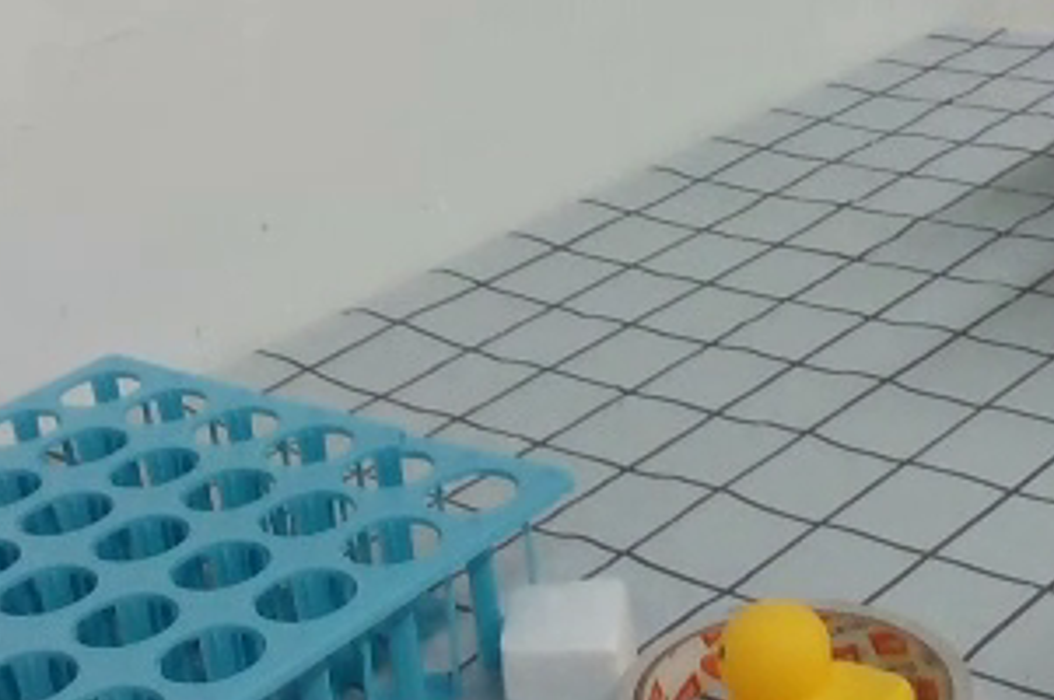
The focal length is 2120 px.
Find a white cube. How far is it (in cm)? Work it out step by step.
Position in the image: (569, 635)
Edge pixels: (502, 654), (632, 654)
Apparent span = 632 - 502 = 130 px
True span ≈ 3.5 cm
Depth = focal length × true span / apparent span = 2120 × 3.5 / 130 = 57.1 cm
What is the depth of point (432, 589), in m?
0.586
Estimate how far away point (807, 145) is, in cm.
103.4
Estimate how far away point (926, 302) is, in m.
0.832
